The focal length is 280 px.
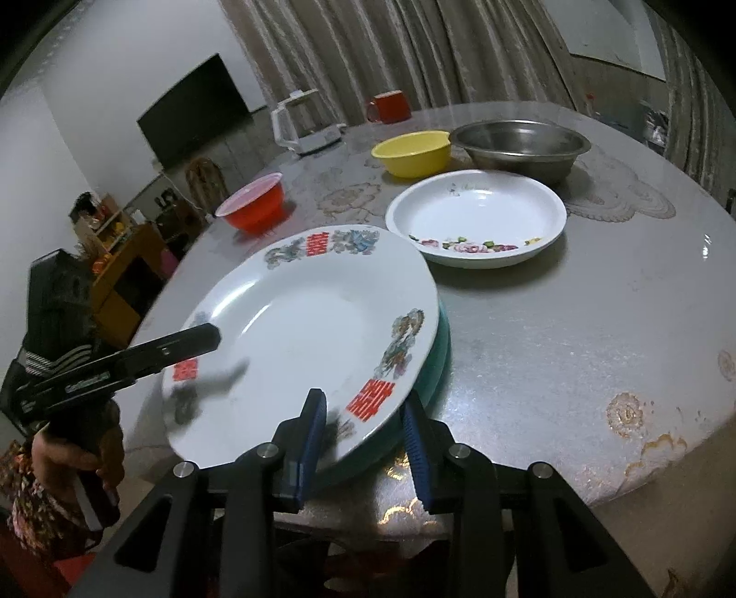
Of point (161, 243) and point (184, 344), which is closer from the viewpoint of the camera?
point (184, 344)

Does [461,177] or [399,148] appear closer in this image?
[461,177]

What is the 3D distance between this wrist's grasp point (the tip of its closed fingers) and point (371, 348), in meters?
0.033

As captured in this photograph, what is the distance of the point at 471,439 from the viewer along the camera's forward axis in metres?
0.125

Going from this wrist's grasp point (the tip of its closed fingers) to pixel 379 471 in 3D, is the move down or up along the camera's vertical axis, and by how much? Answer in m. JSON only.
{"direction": "down", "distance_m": 0.040}

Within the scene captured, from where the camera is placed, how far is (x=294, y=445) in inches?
3.15

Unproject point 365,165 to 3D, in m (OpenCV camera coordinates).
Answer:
(0.007, -0.267, 0.432)

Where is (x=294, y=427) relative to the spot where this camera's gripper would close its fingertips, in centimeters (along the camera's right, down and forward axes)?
(-2.4, 0.0, -3.9)

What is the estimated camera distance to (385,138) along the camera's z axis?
0.556 metres

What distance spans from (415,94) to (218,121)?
153.8cm

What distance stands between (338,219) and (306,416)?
0.876 ft

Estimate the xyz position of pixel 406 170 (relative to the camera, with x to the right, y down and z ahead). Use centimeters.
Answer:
(5.6, -18.8, 31.5)

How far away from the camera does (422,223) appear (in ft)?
0.779

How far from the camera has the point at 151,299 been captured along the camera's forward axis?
2.384 m

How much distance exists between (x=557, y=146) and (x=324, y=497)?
16.70 inches

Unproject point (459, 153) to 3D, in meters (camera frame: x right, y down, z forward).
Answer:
(0.145, -0.247, 0.347)

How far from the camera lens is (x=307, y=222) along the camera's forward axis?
339 mm

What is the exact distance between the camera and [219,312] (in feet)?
0.654

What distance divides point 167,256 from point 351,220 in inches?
112.91

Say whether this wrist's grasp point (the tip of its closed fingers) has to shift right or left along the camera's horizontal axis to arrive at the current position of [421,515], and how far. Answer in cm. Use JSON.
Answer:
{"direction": "right", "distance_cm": 2.7}

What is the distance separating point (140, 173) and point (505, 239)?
3065 mm

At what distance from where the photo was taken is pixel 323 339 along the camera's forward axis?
17.9 centimetres

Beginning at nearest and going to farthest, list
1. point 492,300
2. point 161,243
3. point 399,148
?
point 492,300 → point 399,148 → point 161,243

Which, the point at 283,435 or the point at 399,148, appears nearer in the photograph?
the point at 283,435

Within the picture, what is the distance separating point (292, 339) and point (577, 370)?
18.1 centimetres

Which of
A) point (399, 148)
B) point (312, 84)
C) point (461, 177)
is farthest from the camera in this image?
point (312, 84)

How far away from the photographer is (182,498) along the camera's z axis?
0.051 m
